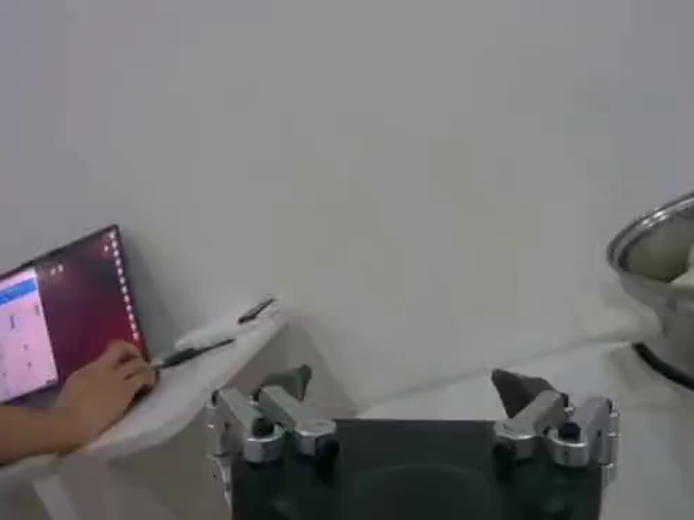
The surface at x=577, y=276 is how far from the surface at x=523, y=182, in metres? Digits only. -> 0.16
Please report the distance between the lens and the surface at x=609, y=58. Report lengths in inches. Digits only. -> 23
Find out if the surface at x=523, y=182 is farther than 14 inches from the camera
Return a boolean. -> True
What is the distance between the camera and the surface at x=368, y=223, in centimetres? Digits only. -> 73
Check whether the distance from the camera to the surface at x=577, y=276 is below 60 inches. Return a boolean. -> True
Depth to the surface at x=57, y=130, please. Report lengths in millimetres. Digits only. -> 863
